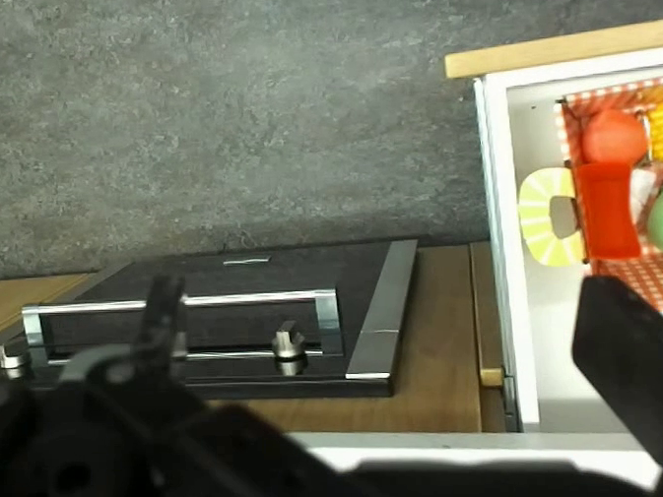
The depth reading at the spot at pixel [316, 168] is 152.6 cm.
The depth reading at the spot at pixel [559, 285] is 66.6 cm.
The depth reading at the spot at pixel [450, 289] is 109.2 cm.
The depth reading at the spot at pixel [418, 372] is 79.5 cm.
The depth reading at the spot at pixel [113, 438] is 10.7 cm.
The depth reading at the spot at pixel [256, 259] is 135.1 cm.
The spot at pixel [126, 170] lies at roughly 159.7 cm from the camera.
